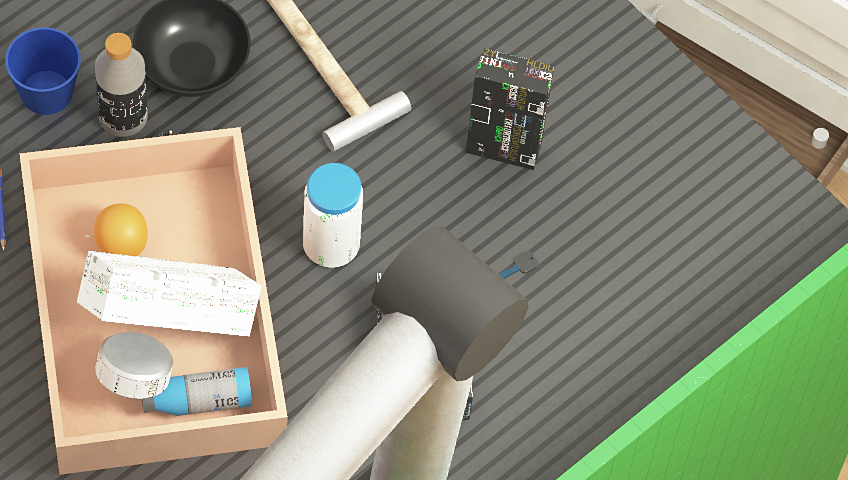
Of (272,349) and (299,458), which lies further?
(272,349)

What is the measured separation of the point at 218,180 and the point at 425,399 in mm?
776

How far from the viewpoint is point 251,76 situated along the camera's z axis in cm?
381.8

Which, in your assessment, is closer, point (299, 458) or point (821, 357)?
point (299, 458)

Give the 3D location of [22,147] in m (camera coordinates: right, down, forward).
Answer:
(-0.481, -0.111, 3.755)

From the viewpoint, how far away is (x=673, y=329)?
368.4 cm

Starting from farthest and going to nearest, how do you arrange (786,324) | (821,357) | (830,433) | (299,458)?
(830,433) > (821,357) > (786,324) > (299,458)

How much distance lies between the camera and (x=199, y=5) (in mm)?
3826

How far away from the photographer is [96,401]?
11.808ft

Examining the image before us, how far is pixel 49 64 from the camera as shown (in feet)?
12.446

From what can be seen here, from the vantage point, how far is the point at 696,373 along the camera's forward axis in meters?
3.392

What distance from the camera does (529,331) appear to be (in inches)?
144.60

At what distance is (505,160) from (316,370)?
360 millimetres

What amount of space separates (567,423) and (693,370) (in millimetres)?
268

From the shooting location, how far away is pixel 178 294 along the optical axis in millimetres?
3537

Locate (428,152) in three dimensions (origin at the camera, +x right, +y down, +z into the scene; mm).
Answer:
(5, -105, 3780)

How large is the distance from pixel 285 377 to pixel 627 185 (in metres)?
0.485
